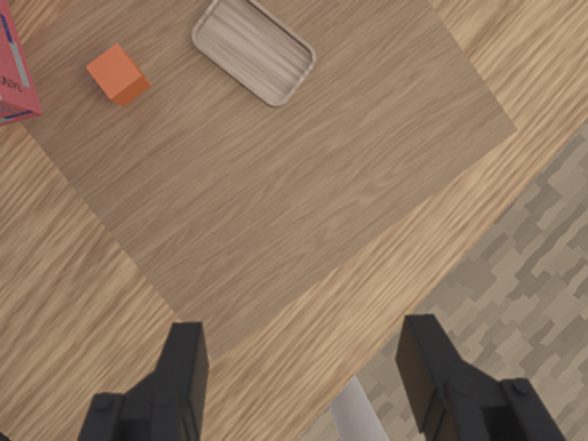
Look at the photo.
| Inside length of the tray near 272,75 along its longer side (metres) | 0.101 |
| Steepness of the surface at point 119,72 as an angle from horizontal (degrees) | 0 |
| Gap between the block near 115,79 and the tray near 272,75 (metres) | 0.054 |
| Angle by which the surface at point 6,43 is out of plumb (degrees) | 0 |
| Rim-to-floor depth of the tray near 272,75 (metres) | 0.008 |
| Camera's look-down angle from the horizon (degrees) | 84 |
